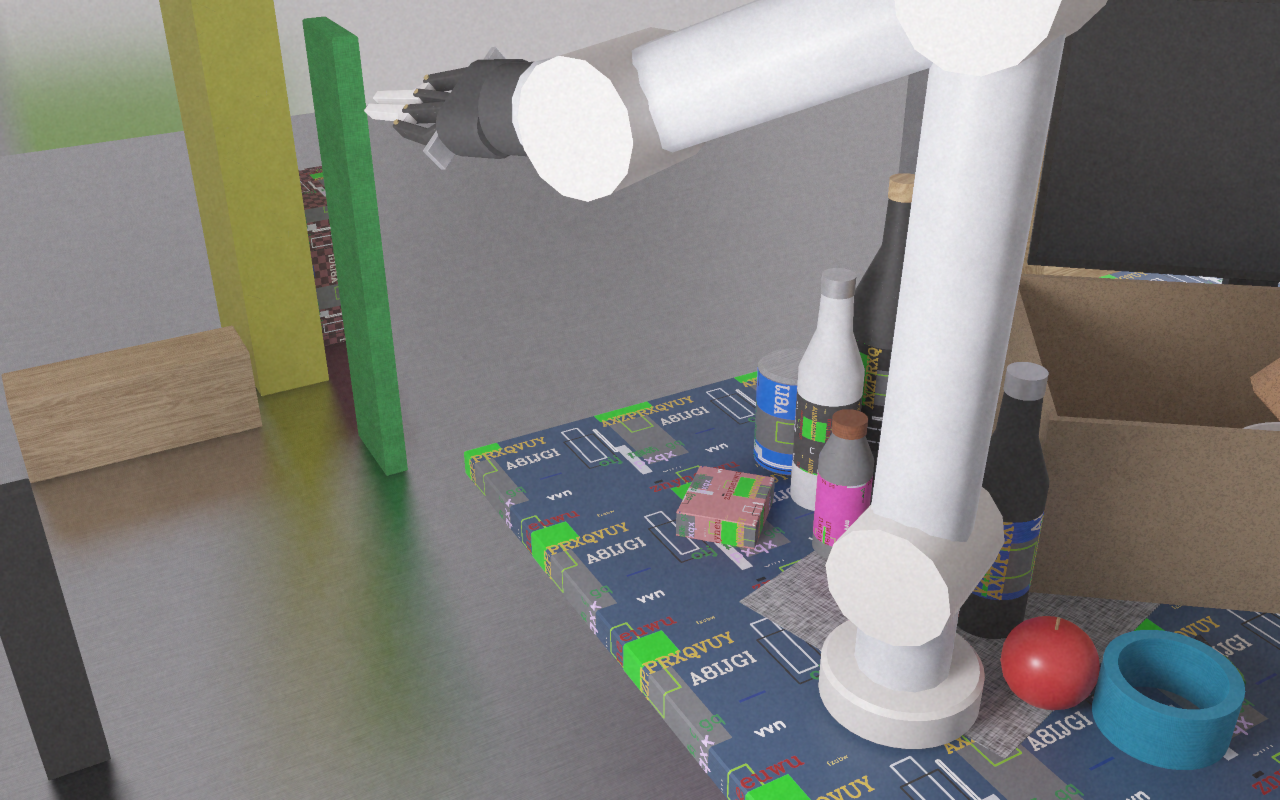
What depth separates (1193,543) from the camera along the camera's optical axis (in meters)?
0.99

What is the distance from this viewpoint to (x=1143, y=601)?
1027 mm

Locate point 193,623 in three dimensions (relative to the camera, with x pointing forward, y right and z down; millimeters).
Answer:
(2214, -818, 409)

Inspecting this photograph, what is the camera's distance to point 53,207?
13.649 feet

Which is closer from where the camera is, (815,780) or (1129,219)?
(815,780)

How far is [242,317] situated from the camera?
9.605 feet

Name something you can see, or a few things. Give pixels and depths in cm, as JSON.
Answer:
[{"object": "box", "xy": [725, 507], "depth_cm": 110.8}]

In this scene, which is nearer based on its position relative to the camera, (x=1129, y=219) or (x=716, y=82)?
(x=716, y=82)

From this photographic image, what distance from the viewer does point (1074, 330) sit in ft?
4.03

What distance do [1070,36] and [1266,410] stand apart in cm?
45.4

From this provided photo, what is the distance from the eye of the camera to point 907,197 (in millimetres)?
1066

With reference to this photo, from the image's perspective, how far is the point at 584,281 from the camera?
11.748 feet

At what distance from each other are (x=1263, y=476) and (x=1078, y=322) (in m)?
0.31

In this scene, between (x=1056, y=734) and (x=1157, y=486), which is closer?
(x=1056, y=734)

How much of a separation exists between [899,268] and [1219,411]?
1.366 ft

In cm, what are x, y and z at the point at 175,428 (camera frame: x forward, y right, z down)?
(273.3, -105.0, 6.4)

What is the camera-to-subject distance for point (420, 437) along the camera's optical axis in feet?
9.17

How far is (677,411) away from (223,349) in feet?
5.70
